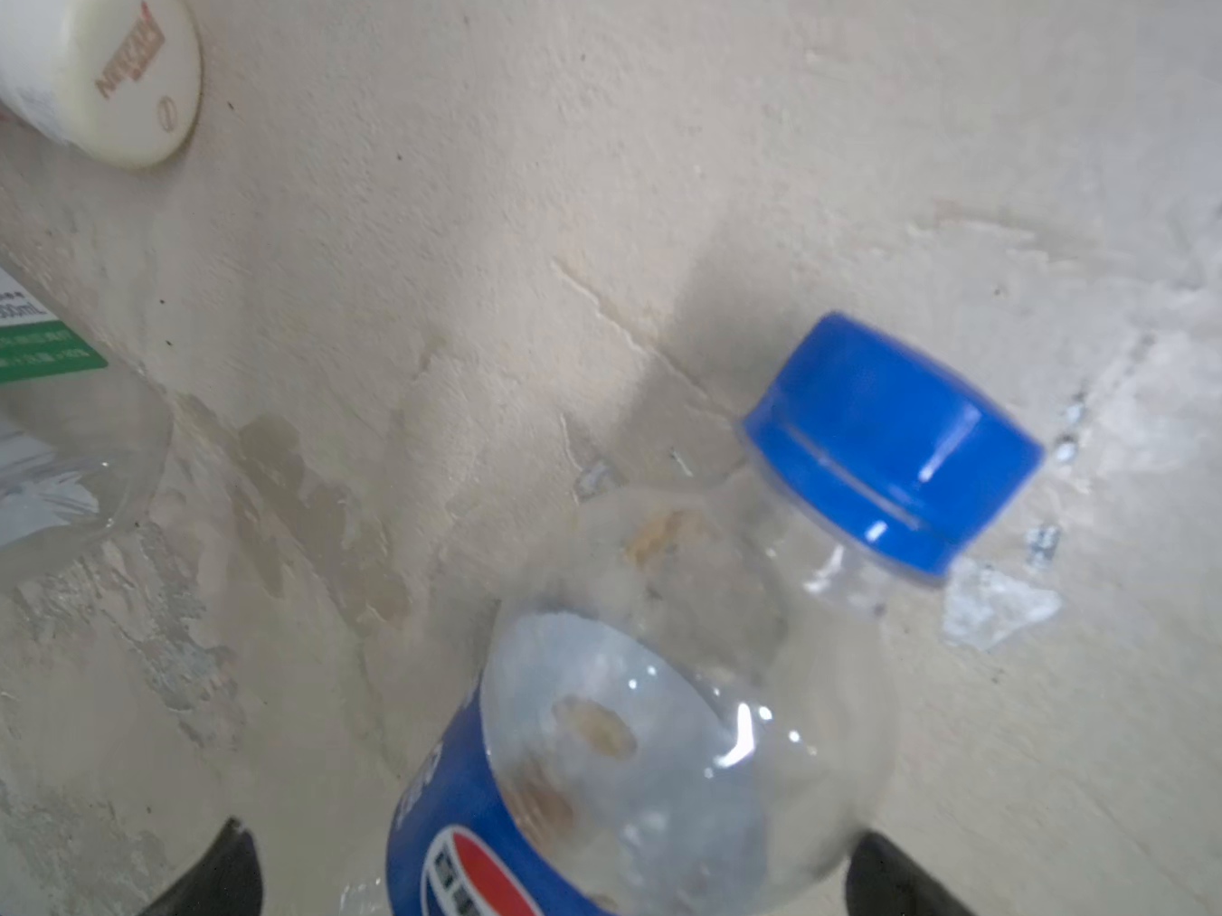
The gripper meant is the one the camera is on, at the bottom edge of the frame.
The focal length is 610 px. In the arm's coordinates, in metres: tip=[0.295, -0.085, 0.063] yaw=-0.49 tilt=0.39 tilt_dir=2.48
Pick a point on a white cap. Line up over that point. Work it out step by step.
White cap: at (89, 58)
Spot straight below the gripper: (547, 864)
Offset right in the picture: about -0.084 m
Offset up in the picture: about 0.107 m
Picture right, in the arm's axes = (cos(yaw), sin(yaw)) = (cos(-0.49), sin(-0.49)) = (0.882, -0.471)
Picture up, in the arm's axes = (-sin(yaw), cos(yaw)) = (0.471, 0.882)
Move = offset right * picture right + offset up * picture up = -0.084 * (0.882, -0.471) + 0.107 * (0.471, 0.882) = (-0.024, 0.134) m
Target = tip + move = (0.295, -0.085) + (-0.024, 0.134) = (0.271, 0.049) m
Distance to move = sqrt((-0.024)^2 + 0.134^2) = 0.136 m
Lined up before the move (within 0.02 m)? 0.136 >= 0.02, so no
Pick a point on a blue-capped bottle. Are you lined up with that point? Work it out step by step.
Blue-capped bottle: at (649, 781)
Spot straight below the gripper: (547, 864)
Offset right in the picture: about 0.015 m
Offset up in the picture: about 0.024 m
Picture right, in the arm's axes = (cos(yaw), sin(yaw)) = (cos(-0.49), sin(-0.49)) = (0.882, -0.471)
Picture up, in the arm's axes = (-sin(yaw), cos(yaw)) = (0.471, 0.882)
Move = offset right * picture right + offset up * picture up = 0.015 * (0.882, -0.471) + 0.024 * (0.471, 0.882) = (0.025, 0.014) m
Target = tip + move = (0.295, -0.085) + (0.025, 0.014) = (0.320, -0.071) m
Distance to move = sqrt(0.025^2 + 0.014^2) = 0.029 m
Lined up (within 0.02 m)? 0.029 >= 0.02, so no
